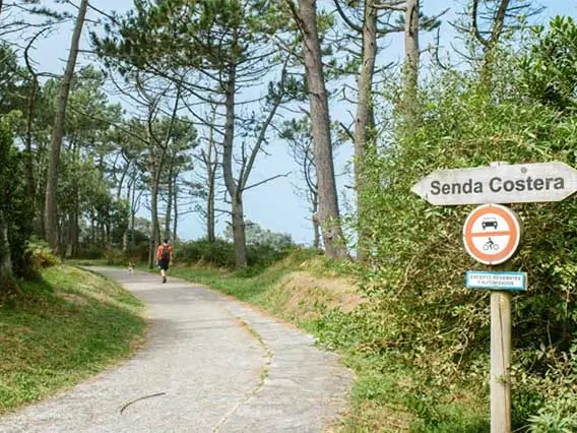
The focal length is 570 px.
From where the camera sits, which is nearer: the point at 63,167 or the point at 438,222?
the point at 438,222

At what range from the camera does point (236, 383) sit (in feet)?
18.6

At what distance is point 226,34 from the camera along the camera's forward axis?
18002mm

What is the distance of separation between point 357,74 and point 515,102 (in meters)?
12.7

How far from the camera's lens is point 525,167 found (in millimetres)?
3158

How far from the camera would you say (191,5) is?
53.0 ft

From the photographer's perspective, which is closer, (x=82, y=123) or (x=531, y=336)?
(x=531, y=336)

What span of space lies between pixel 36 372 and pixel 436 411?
406cm

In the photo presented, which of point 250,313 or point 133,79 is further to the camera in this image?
point 133,79

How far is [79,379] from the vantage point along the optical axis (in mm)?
5891

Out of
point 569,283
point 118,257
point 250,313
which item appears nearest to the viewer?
point 569,283

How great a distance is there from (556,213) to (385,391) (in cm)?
234

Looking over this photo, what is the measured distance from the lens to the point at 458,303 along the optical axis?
12.2 ft

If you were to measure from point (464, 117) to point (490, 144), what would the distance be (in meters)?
0.34

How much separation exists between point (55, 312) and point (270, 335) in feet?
10.7

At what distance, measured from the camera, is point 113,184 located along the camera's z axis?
45898mm

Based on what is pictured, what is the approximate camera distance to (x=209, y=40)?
18.0m

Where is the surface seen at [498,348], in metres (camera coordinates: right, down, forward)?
(1.20, 0.75, 3.24)

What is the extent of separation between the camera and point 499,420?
10.7 ft

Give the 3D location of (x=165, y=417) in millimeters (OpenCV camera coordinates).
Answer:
(-988, 1606, 4520)

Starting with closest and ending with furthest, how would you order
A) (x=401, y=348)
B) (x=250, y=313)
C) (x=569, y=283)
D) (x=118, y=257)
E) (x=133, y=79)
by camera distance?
(x=569, y=283)
(x=401, y=348)
(x=250, y=313)
(x=133, y=79)
(x=118, y=257)

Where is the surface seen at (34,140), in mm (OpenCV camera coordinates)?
(-14820, -4406, 32831)

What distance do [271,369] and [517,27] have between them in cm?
418
